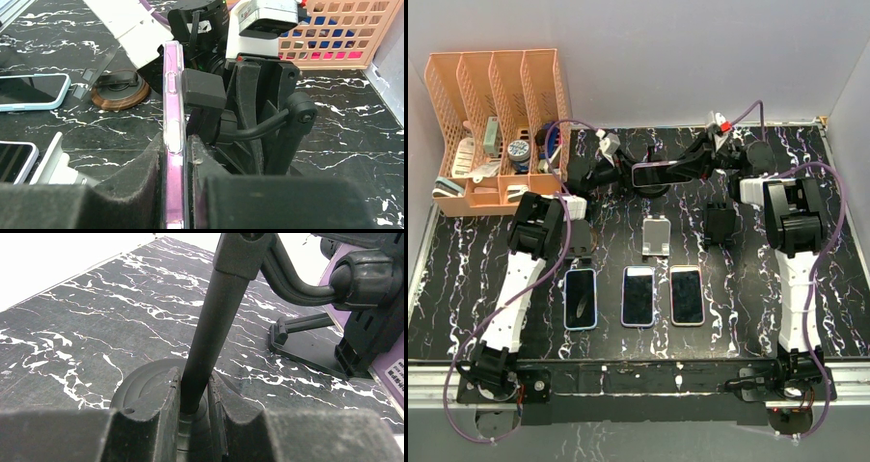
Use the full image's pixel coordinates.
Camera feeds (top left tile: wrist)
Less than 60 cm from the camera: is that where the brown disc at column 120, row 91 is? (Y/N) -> Y
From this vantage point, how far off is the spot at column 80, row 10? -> Approximately 62 cm
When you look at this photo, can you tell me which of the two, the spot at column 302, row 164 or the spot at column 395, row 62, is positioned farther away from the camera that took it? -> The spot at column 395, row 62
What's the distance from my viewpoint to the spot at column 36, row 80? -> Approximately 41 cm
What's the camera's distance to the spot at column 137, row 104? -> Approximately 39 cm
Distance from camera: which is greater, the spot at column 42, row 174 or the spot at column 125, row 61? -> The spot at column 125, row 61
